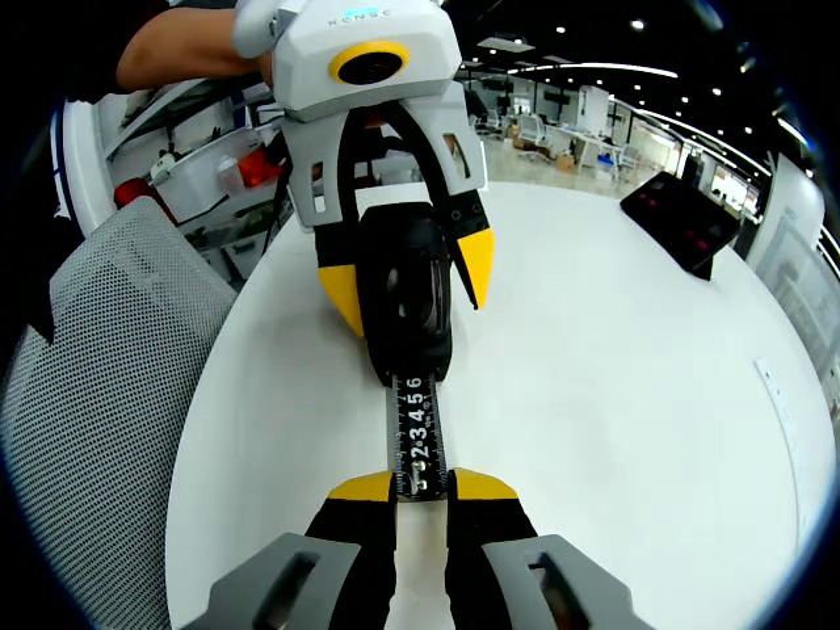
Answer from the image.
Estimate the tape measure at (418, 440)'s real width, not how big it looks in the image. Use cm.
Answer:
I'd estimate 2.3 cm.
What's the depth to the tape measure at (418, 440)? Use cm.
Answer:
Around 12.8 cm.
